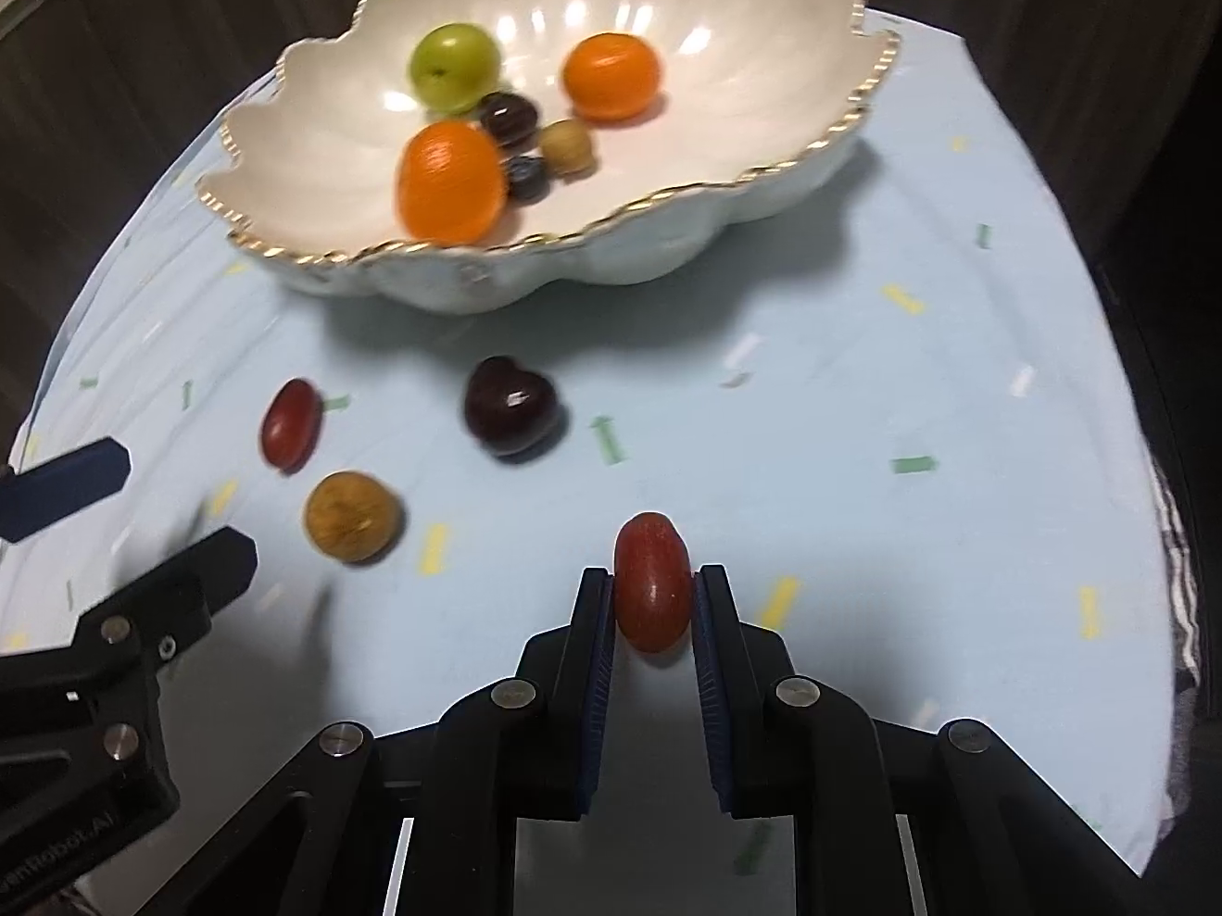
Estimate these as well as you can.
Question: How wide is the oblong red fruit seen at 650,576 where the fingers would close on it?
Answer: Somewhere near 0.016 metres.

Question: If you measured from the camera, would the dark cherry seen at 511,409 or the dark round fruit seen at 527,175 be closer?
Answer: Pretty sure it's the dark cherry.

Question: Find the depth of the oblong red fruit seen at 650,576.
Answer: The oblong red fruit seen at 650,576 sits about 0.115 metres away.

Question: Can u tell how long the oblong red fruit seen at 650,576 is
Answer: About 0.031 metres, I think.

